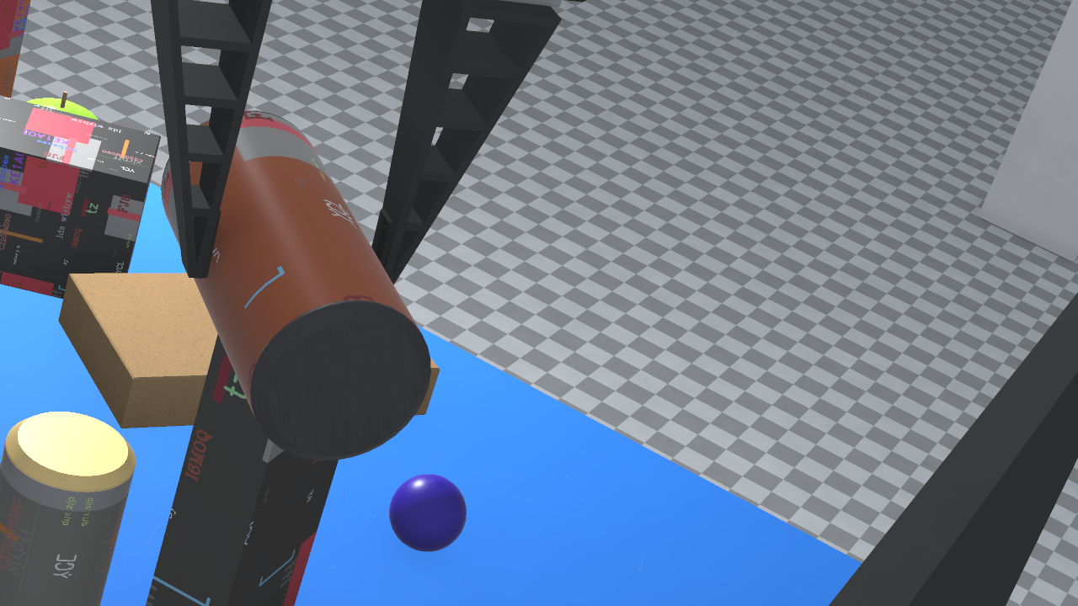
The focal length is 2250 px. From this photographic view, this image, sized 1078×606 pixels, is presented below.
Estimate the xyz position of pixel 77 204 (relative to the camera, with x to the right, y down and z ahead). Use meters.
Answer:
(-0.255, -0.055, 1.240)

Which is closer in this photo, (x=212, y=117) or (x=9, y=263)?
(x=212, y=117)

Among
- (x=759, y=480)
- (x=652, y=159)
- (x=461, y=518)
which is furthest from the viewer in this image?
(x=652, y=159)

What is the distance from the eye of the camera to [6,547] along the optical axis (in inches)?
35.96

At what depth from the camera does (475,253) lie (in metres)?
2.983

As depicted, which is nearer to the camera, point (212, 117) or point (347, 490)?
point (212, 117)

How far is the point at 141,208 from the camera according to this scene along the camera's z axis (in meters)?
1.243

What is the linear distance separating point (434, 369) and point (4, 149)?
0.264 m

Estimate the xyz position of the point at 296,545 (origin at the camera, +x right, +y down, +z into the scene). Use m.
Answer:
(-0.113, 0.113, 1.048)

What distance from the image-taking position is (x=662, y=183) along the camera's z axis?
132.41 inches

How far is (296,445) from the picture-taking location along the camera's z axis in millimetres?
641

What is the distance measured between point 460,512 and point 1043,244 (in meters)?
2.577

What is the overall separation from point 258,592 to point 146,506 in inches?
4.73

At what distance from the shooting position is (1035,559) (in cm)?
272.0

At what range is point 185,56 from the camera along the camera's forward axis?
10.668 ft

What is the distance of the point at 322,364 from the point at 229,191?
0.279ft

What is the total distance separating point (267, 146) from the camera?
2.323 feet
